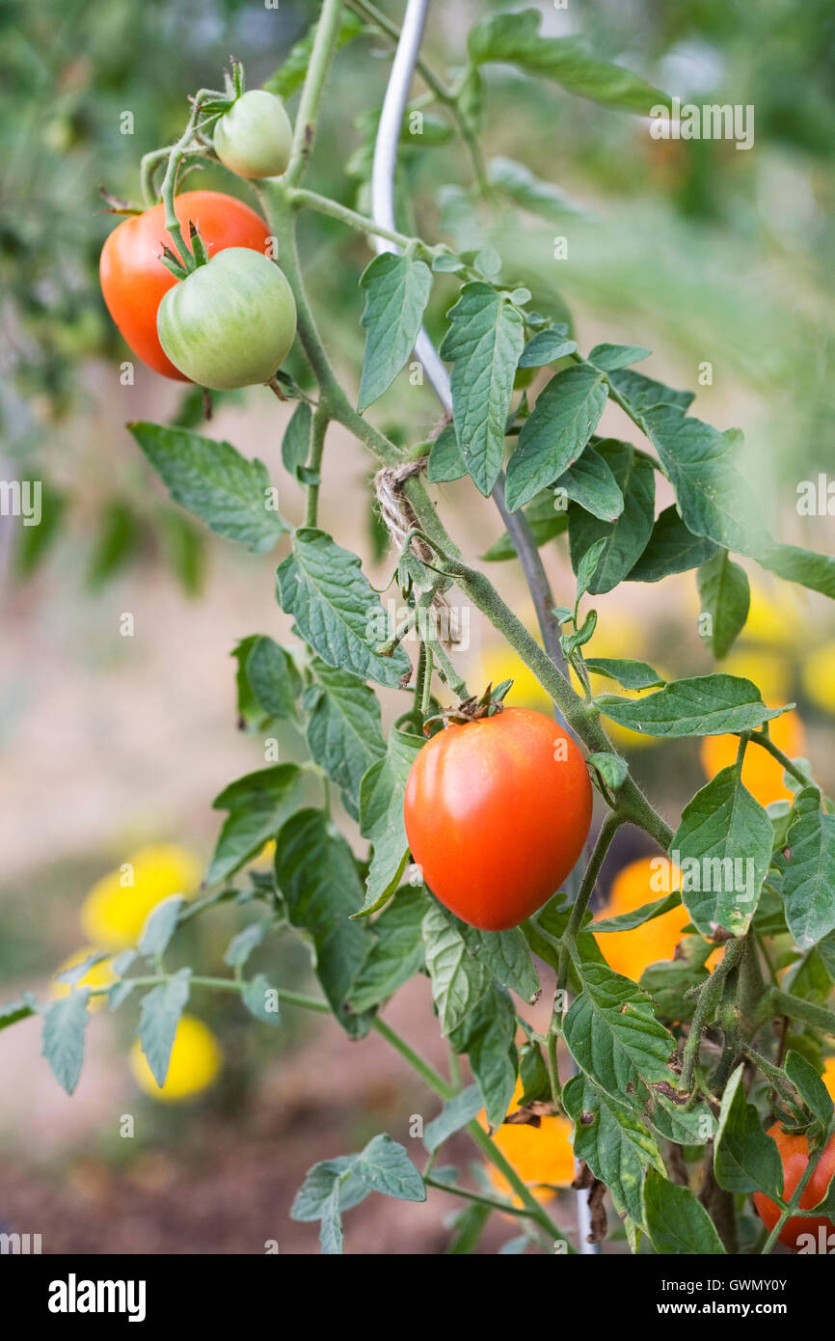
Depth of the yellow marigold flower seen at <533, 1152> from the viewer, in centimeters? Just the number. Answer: 68.0
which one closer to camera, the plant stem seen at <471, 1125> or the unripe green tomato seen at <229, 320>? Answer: unripe green tomato
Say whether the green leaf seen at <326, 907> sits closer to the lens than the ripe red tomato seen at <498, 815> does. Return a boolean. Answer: false
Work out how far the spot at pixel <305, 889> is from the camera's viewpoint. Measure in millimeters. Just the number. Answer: 607
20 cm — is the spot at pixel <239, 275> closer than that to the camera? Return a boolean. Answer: false
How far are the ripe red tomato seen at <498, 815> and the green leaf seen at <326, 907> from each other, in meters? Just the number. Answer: 0.135
